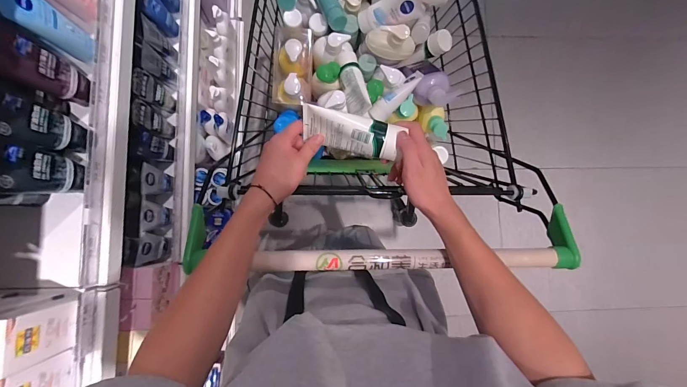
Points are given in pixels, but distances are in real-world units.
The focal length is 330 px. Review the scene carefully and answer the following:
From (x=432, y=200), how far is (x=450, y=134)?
1.282 ft

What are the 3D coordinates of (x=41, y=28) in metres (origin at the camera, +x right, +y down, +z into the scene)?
(-0.428, -0.234, 0.471)

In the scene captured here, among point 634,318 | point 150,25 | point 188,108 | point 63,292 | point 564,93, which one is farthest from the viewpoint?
point 564,93

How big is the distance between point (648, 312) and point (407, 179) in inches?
64.22

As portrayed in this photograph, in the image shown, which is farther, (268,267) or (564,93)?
(564,93)

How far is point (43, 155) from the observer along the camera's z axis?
0.47 metres

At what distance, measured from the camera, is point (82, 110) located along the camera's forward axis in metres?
0.59

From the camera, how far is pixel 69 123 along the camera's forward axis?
515 mm

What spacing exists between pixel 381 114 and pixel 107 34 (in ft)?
1.72

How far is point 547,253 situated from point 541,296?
99.5 centimetres

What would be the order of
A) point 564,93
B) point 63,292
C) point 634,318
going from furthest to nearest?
1. point 564,93
2. point 634,318
3. point 63,292

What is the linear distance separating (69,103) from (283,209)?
792 millimetres

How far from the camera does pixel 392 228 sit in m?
1.32

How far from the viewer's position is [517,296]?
35.4 centimetres

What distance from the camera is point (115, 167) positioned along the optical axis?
1.891 ft

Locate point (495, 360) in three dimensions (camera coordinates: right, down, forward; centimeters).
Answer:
(13.1, 14.3, 28.6)

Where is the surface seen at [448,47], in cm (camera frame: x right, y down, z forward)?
(22.6, -31.4, 71.3)

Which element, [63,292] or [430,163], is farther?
[63,292]

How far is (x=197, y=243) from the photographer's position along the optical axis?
1.415 ft

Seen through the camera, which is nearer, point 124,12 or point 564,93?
point 124,12

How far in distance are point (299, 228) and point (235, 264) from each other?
91.0 cm

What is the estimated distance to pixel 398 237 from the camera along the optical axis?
4.281 feet

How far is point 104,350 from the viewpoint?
54.7 cm
